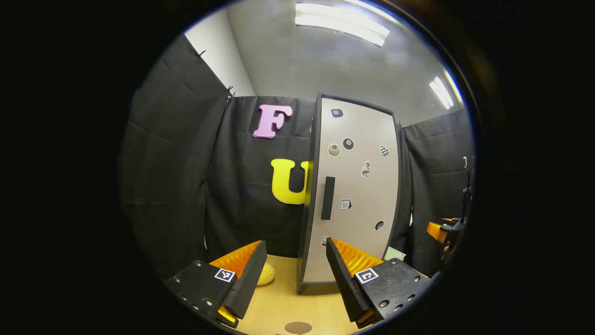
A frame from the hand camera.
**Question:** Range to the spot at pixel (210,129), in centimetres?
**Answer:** approx. 105.2 cm

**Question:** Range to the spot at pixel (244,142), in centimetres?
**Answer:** approx. 96.4 cm

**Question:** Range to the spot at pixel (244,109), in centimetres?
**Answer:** approx. 104.7 cm

